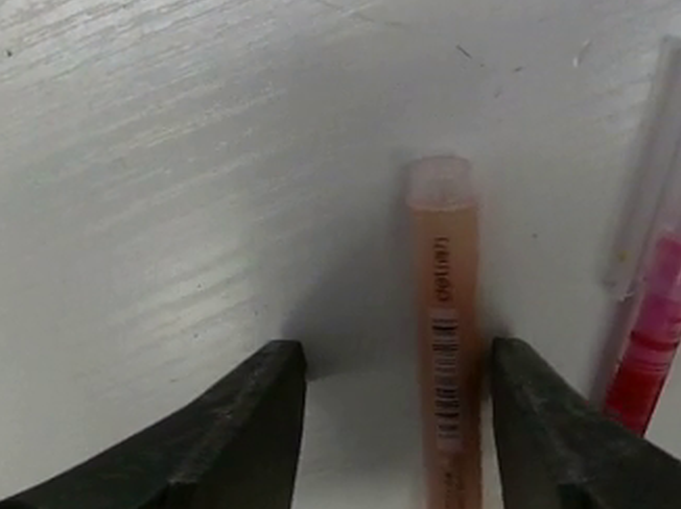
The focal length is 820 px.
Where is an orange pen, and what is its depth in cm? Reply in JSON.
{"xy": [443, 203], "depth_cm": 13.4}
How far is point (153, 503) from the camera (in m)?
0.076
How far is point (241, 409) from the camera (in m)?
0.105
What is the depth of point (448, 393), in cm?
14.7
